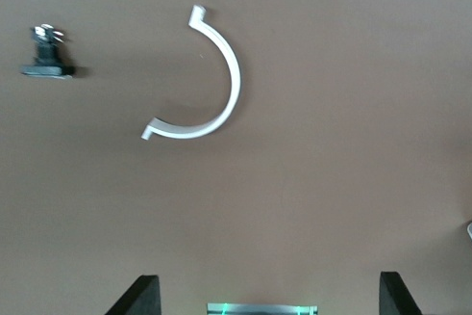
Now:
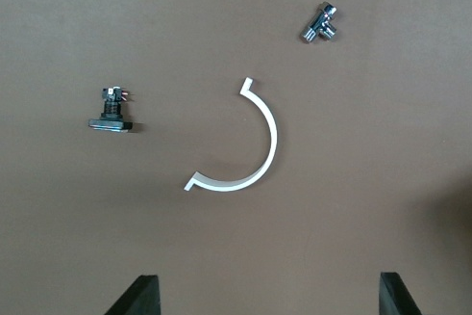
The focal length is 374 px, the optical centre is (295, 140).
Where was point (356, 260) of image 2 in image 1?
[336, 203]
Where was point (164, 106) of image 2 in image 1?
[107, 45]
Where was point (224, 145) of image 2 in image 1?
[181, 87]
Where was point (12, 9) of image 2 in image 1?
out of view
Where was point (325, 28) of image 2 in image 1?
out of view
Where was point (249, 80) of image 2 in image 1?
[200, 9]
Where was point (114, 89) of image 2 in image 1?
[45, 28]
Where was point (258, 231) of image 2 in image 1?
[228, 178]
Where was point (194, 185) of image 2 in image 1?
[153, 133]
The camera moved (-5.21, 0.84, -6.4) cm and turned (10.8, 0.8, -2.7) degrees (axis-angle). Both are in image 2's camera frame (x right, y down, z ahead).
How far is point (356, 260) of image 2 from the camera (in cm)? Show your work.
Same point in image 1: (336, 203)
Lens distortion: small
Corrected for the turn = (336, 203) rotated by (-10.8, -0.8, 2.7) degrees = (328, 281)
Shift in x = 328 - 356 = -28 px
Pixels from centre = 328 - 295 = 33 px
Depth = (focal length · move right - pixels from centre · move ahead) / shift = (374 · (-5.21) - 33 · (-6.4)) / (-28) = (-1948.54 - (-211.2)) / (-28) = -1737.34 / (-28) = 62.0 cm
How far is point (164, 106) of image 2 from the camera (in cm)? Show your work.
Same point in image 1: (107, 45)
Lens distortion: small
Corrected for the turn = (107, 45) rotated by (-10.8, -0.8, 2.7) degrees = (109, 108)
Shift in x = 109 - 164 = -55 px
Pixels from centre = 109 - 295 = -186 px
Depth = (focal length · move right - pixels from centre · move ahead) / shift = (374 · (-5.21) - (-186) · (-6.4)) / (-55) = (-1948.54 - 1190.4) / (-55) = -3138.94 / (-55) = 57.1 cm
